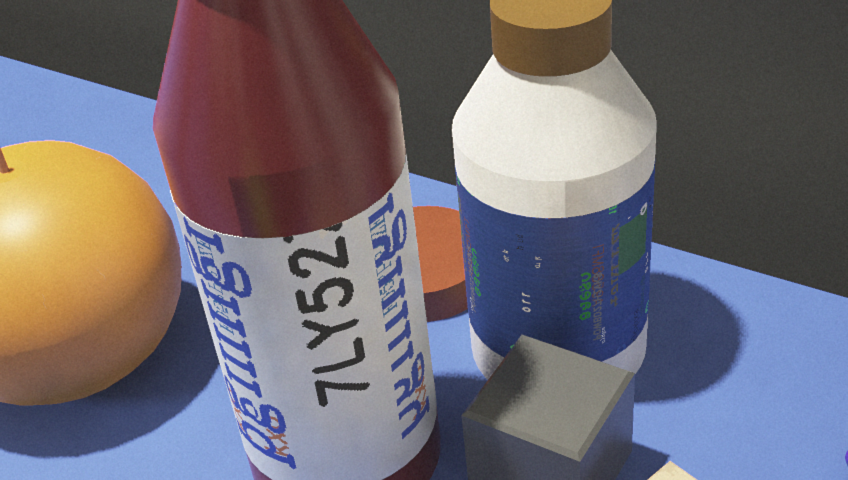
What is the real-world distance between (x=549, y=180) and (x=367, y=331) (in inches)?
2.33

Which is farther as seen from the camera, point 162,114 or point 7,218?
point 7,218

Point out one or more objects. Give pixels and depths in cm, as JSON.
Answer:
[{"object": "block", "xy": [550, 417], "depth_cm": 27.9}]

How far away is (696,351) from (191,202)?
171mm

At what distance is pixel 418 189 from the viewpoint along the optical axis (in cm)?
41.7

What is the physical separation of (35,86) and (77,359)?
0.771 feet

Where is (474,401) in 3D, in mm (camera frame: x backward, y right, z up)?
(-286, 13, -41)

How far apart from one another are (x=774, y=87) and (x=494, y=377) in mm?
257

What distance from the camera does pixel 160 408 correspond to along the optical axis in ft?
1.117

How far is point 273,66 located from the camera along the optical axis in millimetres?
222

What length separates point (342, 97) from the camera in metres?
0.230

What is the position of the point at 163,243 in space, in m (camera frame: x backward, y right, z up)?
(-0.328, -0.077, -0.001)

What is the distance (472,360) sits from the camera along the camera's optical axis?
13.56 inches

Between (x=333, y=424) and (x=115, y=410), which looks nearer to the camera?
(x=333, y=424)

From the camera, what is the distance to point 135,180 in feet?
1.087

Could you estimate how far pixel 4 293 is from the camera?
298 mm

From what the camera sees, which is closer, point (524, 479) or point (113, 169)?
point (524, 479)

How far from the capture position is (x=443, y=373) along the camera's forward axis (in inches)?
13.43
